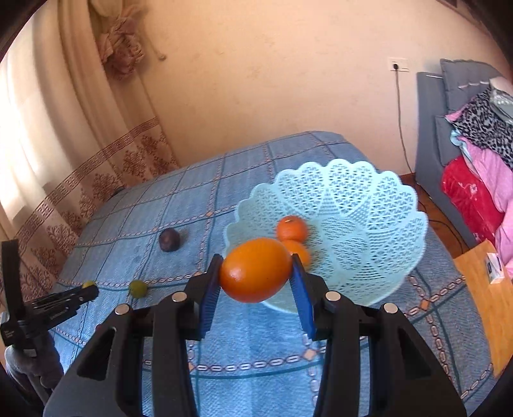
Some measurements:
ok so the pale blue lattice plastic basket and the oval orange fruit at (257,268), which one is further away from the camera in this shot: The pale blue lattice plastic basket
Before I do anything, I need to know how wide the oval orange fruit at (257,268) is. About 4.1 centimeters
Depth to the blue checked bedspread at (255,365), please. About 14.5 centimeters
